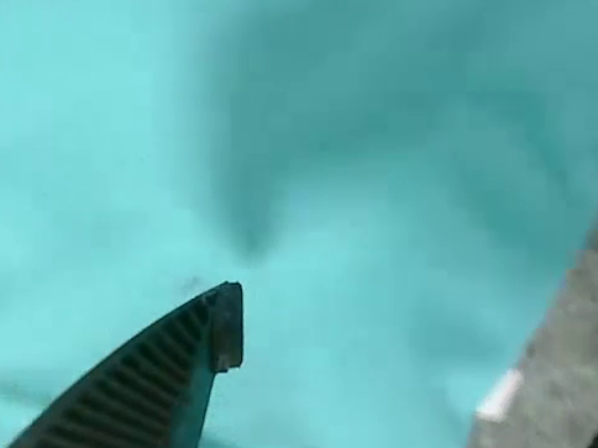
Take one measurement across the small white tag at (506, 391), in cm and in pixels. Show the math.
True size ≈ 1.7 cm
Endpoints: (485, 420), (520, 374)
Size in pixels = √((520 - 485)² + (420 - 374)²) = 58 px
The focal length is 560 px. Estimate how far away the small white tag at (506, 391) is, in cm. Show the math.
Distance = focal length · true size / size in pixels = 560 · 1.7 / 58 = 16.4 cm
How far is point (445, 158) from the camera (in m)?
0.142
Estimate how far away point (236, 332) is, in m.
0.120
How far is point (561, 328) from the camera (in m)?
0.151
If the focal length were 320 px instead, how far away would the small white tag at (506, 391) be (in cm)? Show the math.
Distance = focal length · true size / size in pixels = 320 · 1.7 / 58 = 9.4 cm
